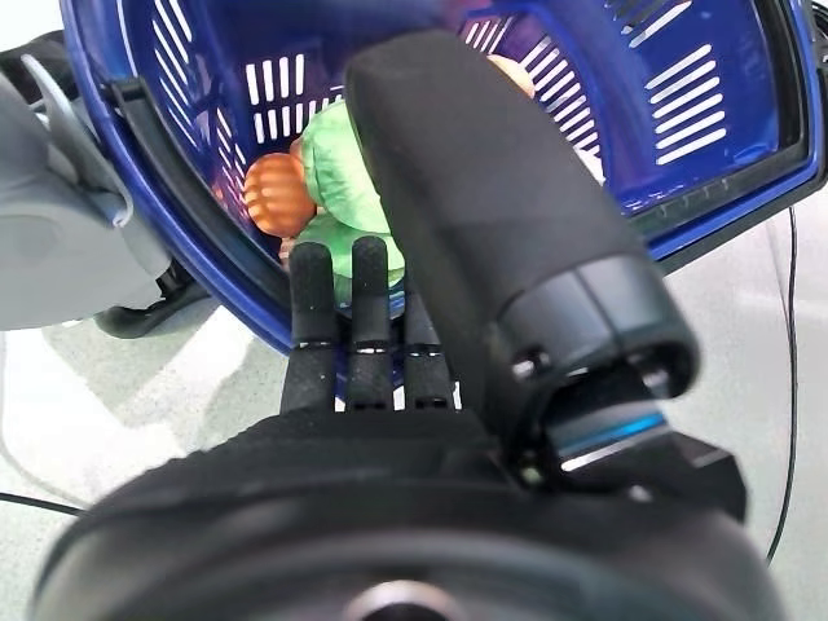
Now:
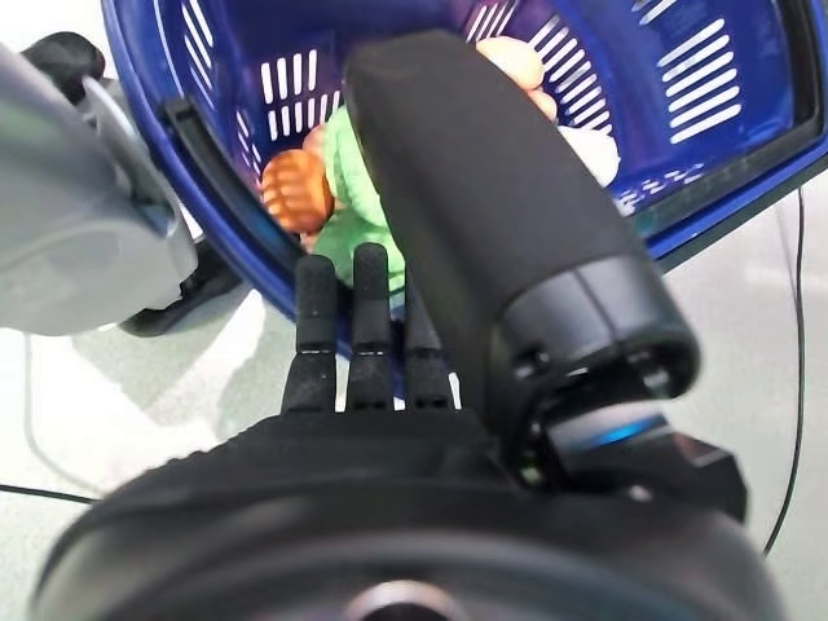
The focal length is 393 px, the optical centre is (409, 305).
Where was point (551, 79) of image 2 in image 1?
[542, 99]
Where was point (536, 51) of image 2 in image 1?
[526, 71]
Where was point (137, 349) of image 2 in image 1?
[117, 350]
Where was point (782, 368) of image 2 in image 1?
[774, 393]
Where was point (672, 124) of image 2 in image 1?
[659, 146]
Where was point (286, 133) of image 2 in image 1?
[273, 137]
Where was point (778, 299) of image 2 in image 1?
[770, 324]
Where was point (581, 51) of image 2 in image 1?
[571, 73]
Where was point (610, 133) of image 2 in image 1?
[597, 154]
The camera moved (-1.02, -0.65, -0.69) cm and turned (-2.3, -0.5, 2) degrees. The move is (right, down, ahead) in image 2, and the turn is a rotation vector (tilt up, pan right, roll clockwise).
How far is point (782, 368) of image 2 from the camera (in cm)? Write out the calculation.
Match in image 1: (774, 393)
Lens distortion: small
Without the rotation = (774, 393) rotated by (2.3, 0.5, -2) degrees = (780, 364)
Shift in y = 364 - 368 = -4 px, too small to triangulate
Estimated depth ≈ 72.0 cm
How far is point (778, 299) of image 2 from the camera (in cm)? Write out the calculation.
Match in image 1: (770, 324)
Lens distortion: small
Without the rotation = (770, 324) rotated by (2.3, 0.5, -2) degrees = (776, 296)
Shift in y = 296 - 299 = -3 px, too small to triangulate
Estimated depth ≈ 71.8 cm
